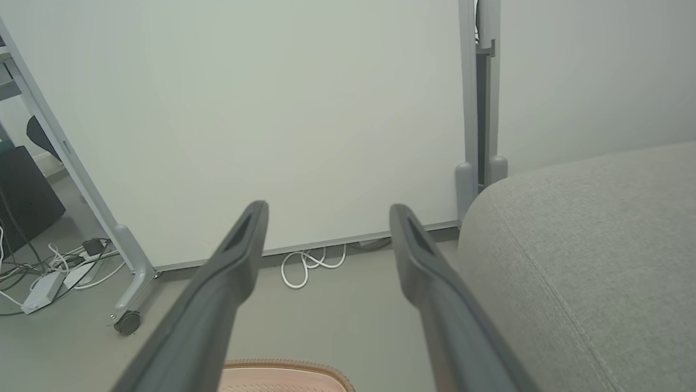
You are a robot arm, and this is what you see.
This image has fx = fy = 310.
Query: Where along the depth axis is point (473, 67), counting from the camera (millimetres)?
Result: 651
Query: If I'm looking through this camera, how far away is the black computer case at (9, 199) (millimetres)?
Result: 1422
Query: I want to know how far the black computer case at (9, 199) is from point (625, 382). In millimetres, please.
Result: 2298
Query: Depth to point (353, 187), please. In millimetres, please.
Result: 788
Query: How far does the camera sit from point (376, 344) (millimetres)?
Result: 651
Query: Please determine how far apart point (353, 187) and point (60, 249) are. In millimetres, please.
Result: 1523
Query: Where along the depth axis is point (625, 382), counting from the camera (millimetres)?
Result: 204
